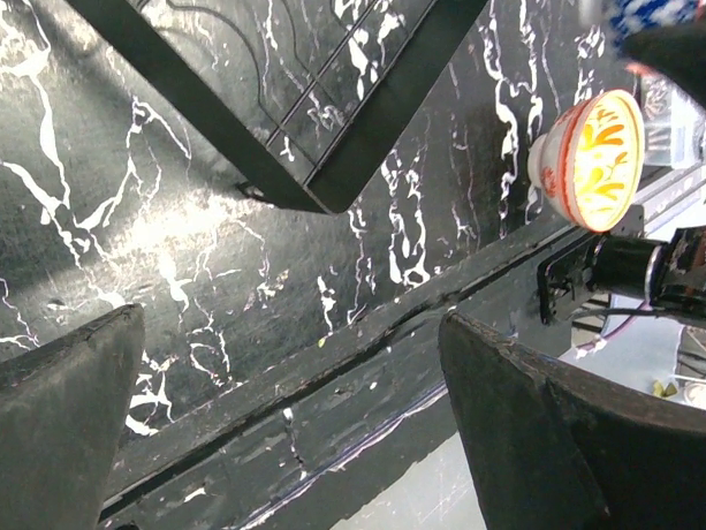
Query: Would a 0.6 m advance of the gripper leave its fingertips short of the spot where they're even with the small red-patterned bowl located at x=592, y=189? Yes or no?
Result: no
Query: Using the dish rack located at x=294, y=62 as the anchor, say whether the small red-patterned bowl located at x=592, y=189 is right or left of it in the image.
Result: right
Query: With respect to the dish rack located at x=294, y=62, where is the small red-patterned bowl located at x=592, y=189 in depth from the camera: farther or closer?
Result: farther
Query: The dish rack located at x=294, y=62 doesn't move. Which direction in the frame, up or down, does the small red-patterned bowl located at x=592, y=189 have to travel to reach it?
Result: up
